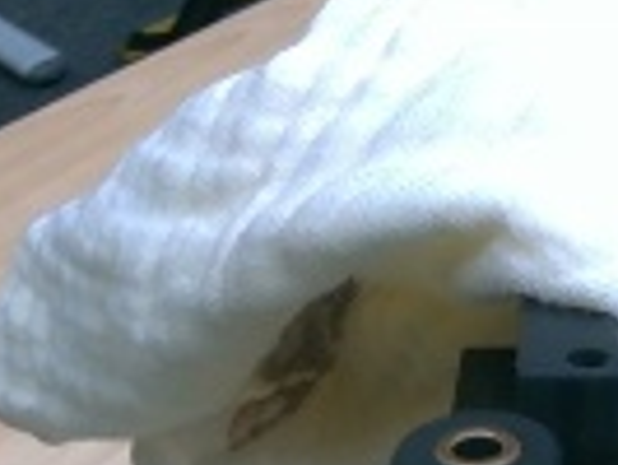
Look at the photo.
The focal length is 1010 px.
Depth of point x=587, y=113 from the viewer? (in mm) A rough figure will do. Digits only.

102

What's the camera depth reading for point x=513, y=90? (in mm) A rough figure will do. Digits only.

104

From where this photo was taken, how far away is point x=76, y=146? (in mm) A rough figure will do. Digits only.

549

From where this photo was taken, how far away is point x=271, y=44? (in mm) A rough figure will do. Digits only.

626

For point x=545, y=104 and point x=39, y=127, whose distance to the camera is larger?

point x=39, y=127

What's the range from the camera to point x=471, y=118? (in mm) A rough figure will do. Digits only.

103

